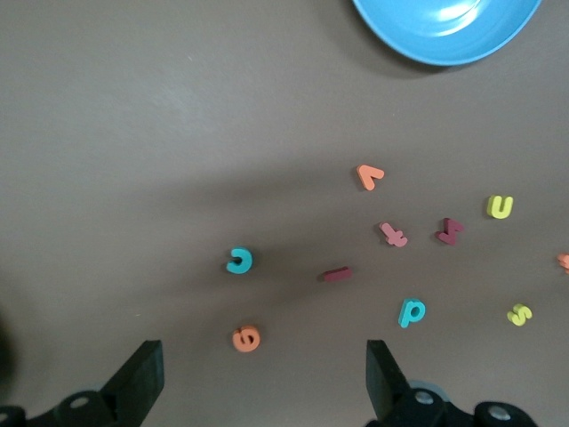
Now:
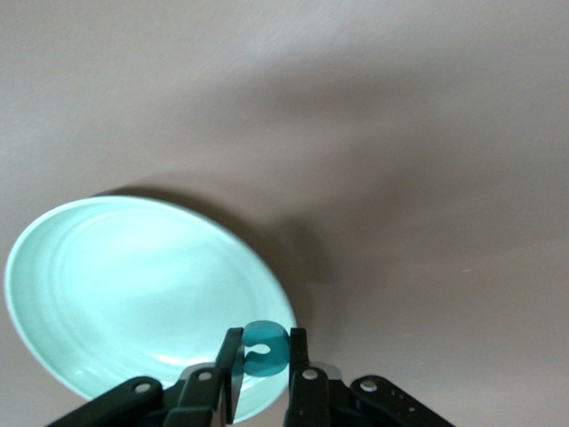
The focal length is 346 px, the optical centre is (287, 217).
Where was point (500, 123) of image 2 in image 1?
[139, 224]
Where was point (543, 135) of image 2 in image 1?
[164, 232]
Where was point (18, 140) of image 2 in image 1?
out of view
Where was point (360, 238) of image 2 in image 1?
[59, 293]
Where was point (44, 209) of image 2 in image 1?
out of view
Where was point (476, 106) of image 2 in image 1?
[123, 213]
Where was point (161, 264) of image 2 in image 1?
out of view
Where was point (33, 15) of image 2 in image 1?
out of view
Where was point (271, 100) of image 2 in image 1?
out of view
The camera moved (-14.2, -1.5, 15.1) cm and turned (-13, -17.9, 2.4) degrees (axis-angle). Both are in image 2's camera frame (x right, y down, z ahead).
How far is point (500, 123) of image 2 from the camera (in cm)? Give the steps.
Same point in image 1: (139, 224)
Lens distortion: small
Corrected for the turn = (139, 224) rotated by (13, 17.9, -2.4) degrees = (253, 150)
Disparity in x = 253 - 500 = -247 px
Pixels from centre = 253 - 287 = -34 px
Depth = (focal length · move right - pixels from centre · move ahead) / disparity = (346 · (-14.2) - (-34) · 15.1) / (-247) = (-4913.2 - (-513.4)) / (-247) = -4399.8 / (-247) = 17.8 cm
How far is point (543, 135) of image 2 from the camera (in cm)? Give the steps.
Same point in image 1: (164, 232)
Lens distortion: small
Corrected for the turn = (164, 232) rotated by (13, 17.9, -2.4) degrees = (275, 156)
Disparity in x = 275 - 543 = -268 px
Pixels from centre = 275 - 287 = -12 px
Depth = (focal length · move right - pixels from centre · move ahead) / disparity = (346 · (-14.2) - (-12) · 15.1) / (-268) = (-4913.2 - (-181.2)) / (-268) = -4732 / (-268) = 17.7 cm
